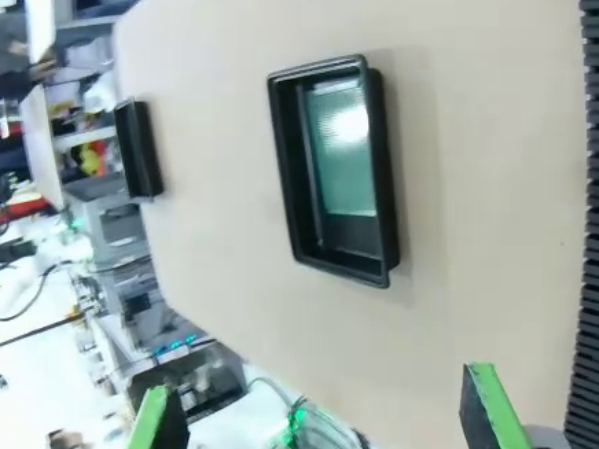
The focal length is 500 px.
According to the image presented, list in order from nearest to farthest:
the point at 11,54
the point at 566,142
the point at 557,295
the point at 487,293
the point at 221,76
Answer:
the point at 566,142 → the point at 557,295 → the point at 487,293 → the point at 221,76 → the point at 11,54

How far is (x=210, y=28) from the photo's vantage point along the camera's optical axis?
591mm

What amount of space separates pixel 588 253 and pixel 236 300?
0.548 m

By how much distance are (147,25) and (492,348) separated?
0.711 meters

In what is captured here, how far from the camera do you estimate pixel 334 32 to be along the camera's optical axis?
1.371 ft

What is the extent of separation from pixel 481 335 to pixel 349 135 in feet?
0.672

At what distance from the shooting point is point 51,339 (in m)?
2.502

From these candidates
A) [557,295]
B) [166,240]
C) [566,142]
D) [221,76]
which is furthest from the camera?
[166,240]

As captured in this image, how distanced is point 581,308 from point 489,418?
208 millimetres

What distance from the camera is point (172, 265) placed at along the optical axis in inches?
36.73

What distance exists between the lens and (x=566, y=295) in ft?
0.969

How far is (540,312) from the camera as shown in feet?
1.037

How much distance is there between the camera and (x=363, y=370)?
51.1 cm

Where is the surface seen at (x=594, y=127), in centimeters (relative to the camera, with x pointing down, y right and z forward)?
(-5.7, 16.1, 23.9)

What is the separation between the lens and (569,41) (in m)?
0.252

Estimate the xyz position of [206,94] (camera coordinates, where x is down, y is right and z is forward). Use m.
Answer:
(-0.174, -0.125, 0.643)

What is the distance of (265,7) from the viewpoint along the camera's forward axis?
48.8cm

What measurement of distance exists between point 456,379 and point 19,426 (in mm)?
2612

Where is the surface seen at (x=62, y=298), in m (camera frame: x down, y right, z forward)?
(0.426, -1.446, 2.771)

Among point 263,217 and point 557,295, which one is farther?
point 263,217

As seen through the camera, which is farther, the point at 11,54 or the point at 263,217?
the point at 11,54

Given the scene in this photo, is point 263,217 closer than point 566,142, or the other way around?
point 566,142

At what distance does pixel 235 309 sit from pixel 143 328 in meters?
2.640
